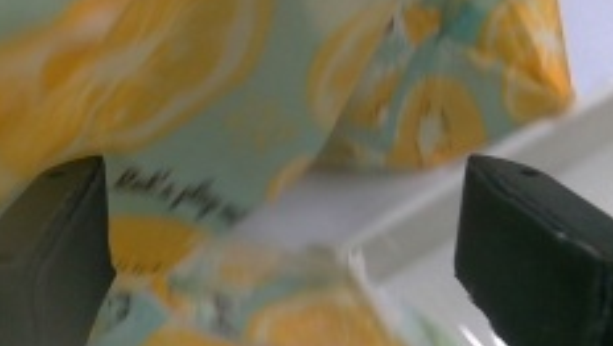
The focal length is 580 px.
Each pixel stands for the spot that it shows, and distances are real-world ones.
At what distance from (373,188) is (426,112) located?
0.04 m

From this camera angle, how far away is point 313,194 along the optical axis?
224 mm

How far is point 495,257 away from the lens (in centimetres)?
9.3

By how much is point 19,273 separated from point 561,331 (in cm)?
6.9

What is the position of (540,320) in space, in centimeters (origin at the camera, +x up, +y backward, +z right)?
(-2.0, -8.4, 3.2)

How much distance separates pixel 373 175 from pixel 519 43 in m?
0.07

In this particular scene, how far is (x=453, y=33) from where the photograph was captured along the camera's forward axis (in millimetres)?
201

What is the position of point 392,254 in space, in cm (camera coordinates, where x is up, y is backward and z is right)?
(-2.8, -20.0, 2.8)

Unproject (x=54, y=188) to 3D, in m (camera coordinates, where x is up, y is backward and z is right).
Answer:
(-0.002, -0.084, -0.039)

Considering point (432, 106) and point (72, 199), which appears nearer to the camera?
point (72, 199)

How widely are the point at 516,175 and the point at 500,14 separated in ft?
0.39

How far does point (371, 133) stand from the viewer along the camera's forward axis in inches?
8.36

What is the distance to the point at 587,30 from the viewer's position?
10.97 inches

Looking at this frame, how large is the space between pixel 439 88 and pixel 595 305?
0.14 m

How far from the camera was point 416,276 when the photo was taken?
211 mm

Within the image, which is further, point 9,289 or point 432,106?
point 432,106

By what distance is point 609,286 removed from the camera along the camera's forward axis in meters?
0.07

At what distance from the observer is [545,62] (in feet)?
0.64

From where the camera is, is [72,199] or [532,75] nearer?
[72,199]

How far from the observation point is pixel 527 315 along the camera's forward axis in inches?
3.39

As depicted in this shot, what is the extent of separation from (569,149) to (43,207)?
19.4 centimetres
